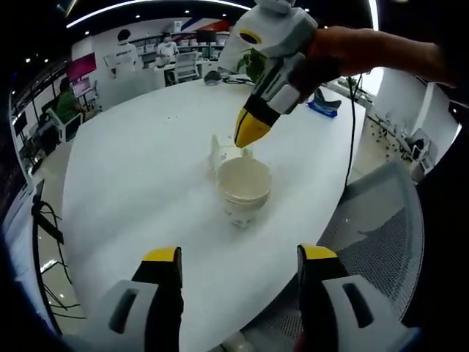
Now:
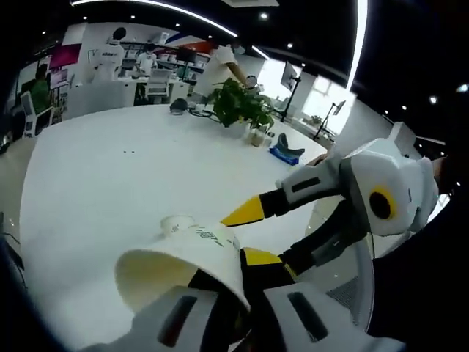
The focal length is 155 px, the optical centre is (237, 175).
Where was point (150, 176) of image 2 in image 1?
[195, 132]
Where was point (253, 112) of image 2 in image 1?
hidden
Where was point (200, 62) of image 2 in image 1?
[222, 40]
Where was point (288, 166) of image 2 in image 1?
[328, 118]
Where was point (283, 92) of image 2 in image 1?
hidden
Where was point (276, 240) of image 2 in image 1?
[323, 178]
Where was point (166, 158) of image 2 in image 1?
[209, 117]
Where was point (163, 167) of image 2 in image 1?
[207, 124]
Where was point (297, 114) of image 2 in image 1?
hidden
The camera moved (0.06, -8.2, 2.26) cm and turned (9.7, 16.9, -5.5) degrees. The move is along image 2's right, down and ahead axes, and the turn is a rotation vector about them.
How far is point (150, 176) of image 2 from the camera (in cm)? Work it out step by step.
In image 1: (195, 132)
Lens distortion: too large to triangulate
Estimated depth: about 40.4 cm
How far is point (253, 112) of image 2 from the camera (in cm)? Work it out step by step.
In image 1: hidden, so can't triangulate
Estimated depth: about 75.6 cm
